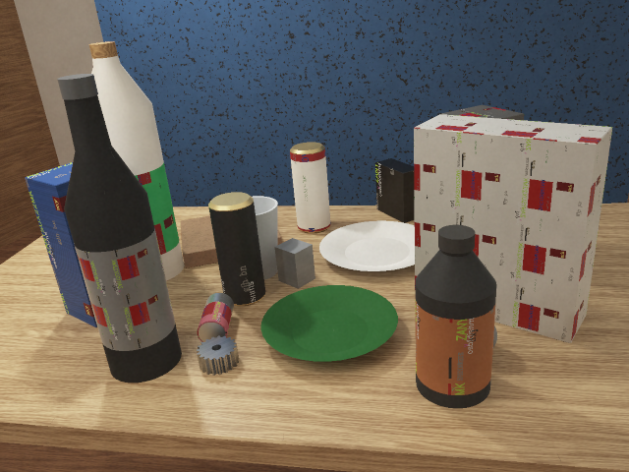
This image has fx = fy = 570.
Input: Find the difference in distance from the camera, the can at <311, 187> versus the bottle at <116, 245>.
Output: approx. 32.9 centimeters
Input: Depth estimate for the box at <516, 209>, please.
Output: approx. 56.1 centimeters
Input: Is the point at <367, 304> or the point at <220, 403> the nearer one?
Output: the point at <220, 403>
